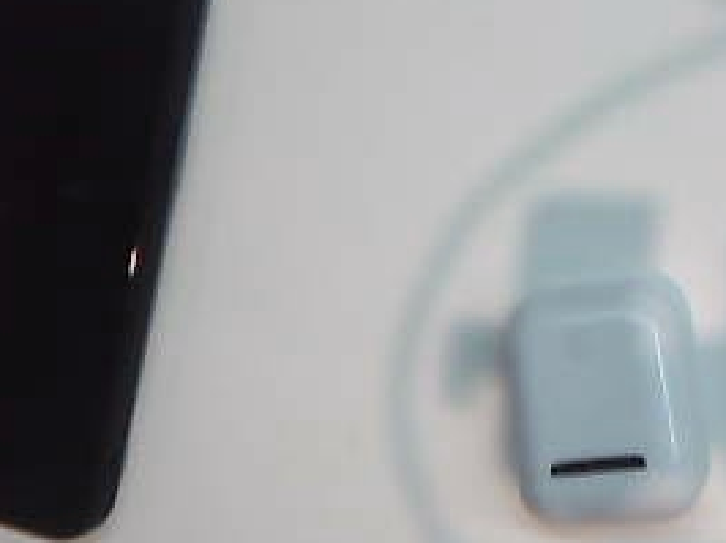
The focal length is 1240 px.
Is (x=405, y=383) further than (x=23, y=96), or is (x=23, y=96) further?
(x=23, y=96)

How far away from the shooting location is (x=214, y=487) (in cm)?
33.8

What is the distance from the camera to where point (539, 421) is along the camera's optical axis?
0.283m

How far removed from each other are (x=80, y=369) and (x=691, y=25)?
0.599ft

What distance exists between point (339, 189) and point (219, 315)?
1.89 inches

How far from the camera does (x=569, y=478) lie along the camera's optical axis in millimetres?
280

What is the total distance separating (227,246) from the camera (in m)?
0.337

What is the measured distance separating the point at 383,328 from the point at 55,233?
0.094 m

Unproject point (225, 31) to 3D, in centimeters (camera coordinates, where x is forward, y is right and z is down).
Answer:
(33.7, -3.6, -6.4)

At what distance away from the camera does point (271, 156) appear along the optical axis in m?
0.332

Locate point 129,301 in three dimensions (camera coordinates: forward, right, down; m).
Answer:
(0.336, -0.062, 0.008)

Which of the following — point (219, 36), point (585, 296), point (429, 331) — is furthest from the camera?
point (219, 36)

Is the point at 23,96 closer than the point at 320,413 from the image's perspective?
No

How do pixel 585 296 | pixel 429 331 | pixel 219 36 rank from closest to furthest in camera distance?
pixel 585 296, pixel 429 331, pixel 219 36

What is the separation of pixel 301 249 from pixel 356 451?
5.5 centimetres

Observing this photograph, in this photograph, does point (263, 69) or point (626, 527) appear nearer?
point (626, 527)

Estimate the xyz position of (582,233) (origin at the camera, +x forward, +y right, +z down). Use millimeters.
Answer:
(300, 54, -9)

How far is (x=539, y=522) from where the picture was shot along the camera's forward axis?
0.997 ft

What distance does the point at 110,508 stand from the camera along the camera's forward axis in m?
0.345

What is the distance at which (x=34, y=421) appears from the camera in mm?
348

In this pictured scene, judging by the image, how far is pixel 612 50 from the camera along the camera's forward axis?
297 mm

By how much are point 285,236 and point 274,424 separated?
50 millimetres

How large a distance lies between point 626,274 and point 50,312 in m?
0.156
